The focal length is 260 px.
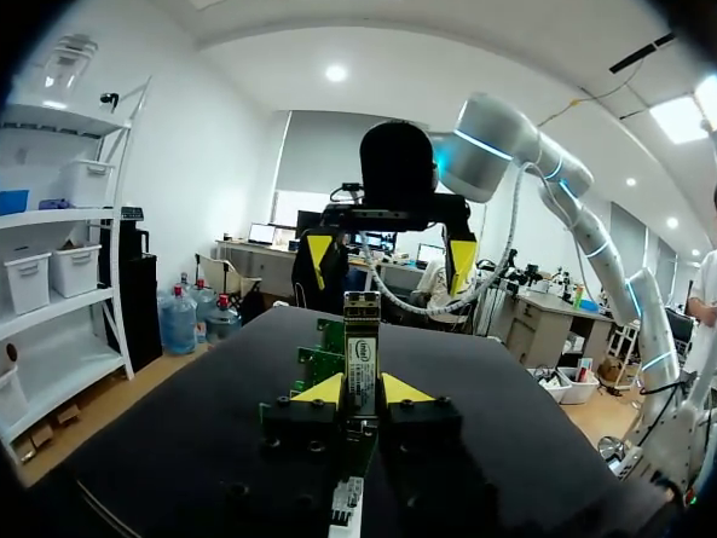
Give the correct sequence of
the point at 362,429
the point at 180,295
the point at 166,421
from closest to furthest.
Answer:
the point at 362,429
the point at 166,421
the point at 180,295

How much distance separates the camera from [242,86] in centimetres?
212.9

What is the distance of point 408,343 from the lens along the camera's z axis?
597 mm

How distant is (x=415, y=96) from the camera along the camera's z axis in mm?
2202

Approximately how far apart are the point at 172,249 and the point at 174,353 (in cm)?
94.6

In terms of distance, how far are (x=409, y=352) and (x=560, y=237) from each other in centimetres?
345.4

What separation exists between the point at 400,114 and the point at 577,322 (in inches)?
119.77

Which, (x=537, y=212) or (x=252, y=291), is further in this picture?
(x=537, y=212)

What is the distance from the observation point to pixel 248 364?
0.392 m

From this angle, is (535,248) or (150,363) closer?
(150,363)

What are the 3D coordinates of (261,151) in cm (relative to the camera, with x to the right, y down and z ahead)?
(-131.3, -160.6, 302.8)

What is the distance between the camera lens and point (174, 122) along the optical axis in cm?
144.5

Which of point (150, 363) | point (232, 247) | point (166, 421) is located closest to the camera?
point (166, 421)

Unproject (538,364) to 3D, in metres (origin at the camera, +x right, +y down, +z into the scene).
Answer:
(1.469, 0.762, 1.582)

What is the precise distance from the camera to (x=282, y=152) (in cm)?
309.0

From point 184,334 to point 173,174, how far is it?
1332 millimetres

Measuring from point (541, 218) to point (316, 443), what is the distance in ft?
12.036

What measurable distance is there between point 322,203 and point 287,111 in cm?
150.8

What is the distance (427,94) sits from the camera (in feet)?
6.937

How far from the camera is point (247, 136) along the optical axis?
259.7cm

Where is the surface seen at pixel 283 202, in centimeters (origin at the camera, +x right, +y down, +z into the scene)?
(-99.1, -88.6, 319.4)

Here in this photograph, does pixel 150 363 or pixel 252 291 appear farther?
pixel 252 291

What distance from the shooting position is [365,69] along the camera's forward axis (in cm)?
183.6
